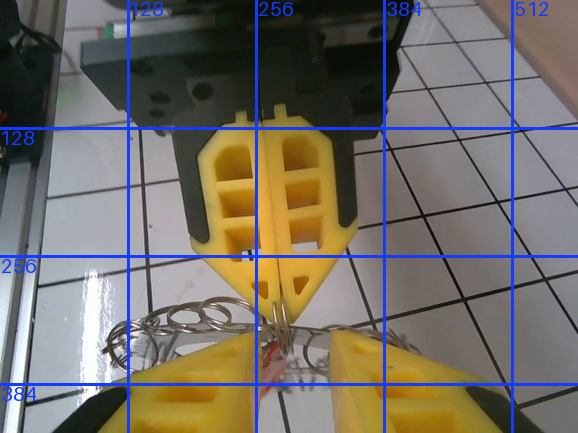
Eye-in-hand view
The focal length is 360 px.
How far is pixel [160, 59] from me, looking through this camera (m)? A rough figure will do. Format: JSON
{"estimate_m": 0.10}
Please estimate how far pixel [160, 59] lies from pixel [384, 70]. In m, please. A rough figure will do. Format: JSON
{"estimate_m": 0.08}
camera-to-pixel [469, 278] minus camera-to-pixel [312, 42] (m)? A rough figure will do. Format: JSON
{"estimate_m": 0.27}
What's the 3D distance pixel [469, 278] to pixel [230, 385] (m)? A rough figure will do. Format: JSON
{"estimate_m": 0.36}
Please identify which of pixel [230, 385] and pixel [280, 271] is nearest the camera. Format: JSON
{"estimate": "pixel [230, 385]"}
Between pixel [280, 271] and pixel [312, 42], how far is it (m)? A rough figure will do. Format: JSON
{"estimate_m": 0.07}
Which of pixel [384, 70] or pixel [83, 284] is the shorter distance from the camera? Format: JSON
{"estimate": "pixel [384, 70]"}
